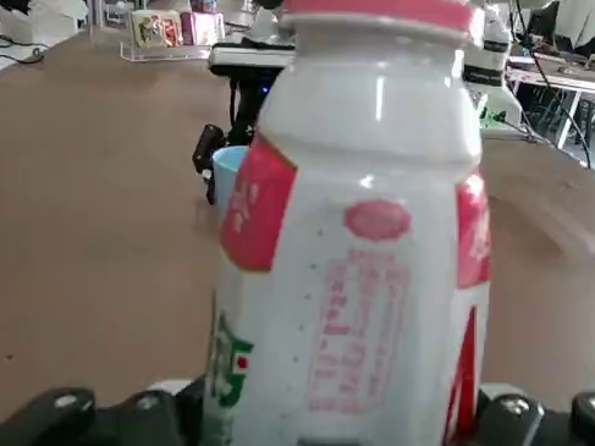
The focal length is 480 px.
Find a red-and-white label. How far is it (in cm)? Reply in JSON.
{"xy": [266, 174], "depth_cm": 8.8}
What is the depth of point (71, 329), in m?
0.352
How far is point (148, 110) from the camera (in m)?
0.853
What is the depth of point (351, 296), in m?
0.087
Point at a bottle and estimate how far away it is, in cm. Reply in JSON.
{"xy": [348, 320], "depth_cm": 8.7}
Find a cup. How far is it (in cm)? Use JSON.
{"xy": [226, 159], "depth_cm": 50.3}
